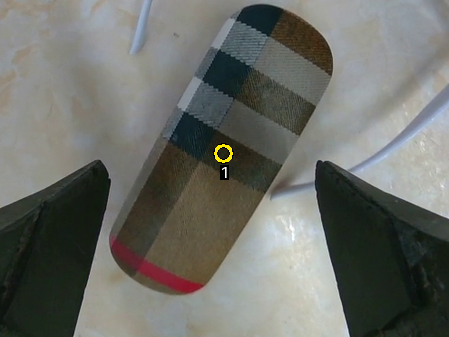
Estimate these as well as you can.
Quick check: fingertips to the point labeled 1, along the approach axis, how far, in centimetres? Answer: Around 1.5 cm.
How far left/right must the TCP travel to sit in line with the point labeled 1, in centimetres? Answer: 0.5 cm to the right.
